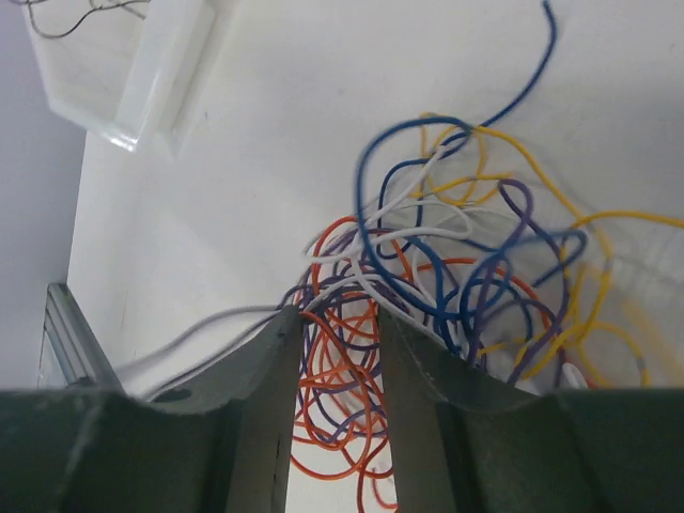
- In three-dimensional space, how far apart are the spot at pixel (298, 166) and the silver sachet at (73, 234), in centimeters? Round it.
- Not in frame
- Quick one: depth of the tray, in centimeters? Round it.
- Roughly 29 cm
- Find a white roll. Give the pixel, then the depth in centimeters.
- No white roll in this image
